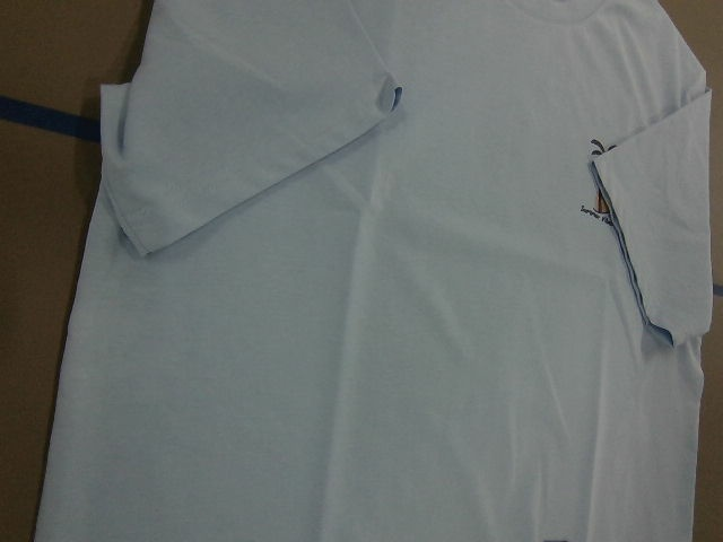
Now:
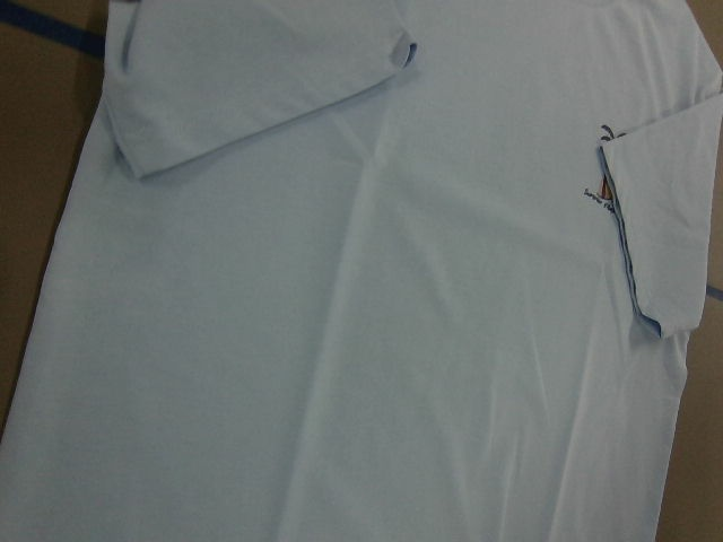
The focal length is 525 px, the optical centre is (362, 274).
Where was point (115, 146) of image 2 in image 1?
[119, 228]
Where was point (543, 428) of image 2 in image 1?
[566, 449]
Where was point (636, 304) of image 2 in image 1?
[645, 314]
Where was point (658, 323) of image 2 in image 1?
[668, 332]
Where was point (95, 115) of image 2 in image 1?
[96, 201]
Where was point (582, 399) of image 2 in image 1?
[602, 415]
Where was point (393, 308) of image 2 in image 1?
[405, 350]
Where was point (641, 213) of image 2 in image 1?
[639, 223]
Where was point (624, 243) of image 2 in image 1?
[626, 254]
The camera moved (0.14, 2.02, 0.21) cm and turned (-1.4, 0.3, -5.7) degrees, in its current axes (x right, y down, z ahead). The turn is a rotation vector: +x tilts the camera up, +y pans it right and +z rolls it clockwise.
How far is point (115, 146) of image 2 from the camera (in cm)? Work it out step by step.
Same point in image 1: (119, 228)
Lens distortion: small
Without the rotation = (119, 228) rotated by (1.4, -0.3, 5.7) degrees = (121, 191)
Parallax in y = 191 − 146 = 45 px
Pixels from centre = 191 − 274 = -83 px
Depth = (focal length × move down − pixels from centre × move ahead) / parallax = (525 × 2.02 − (-83) × 0.21) / 45 = (1060.5 − (-17.43)) / 45 = 1077.93 / 45 = 24.0 cm
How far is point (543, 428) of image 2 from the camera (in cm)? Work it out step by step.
Same point in image 1: (566, 449)
Lens distortion: small
Without the rotation = (566, 449) rotated by (1.4, -0.3, 5.7) degrees = (544, 454)
Parallax in y = 454 − 428 = 26 px
Pixels from centre = 454 − 274 = 180 px
Depth = (focal length × move down − pixels from centre × move ahead) / parallax = (525 × 2.02 − 180 × 0.21) / 26 = (1060.5 − 37.8) / 26 = 1022.7 / 26 = 39.3 cm
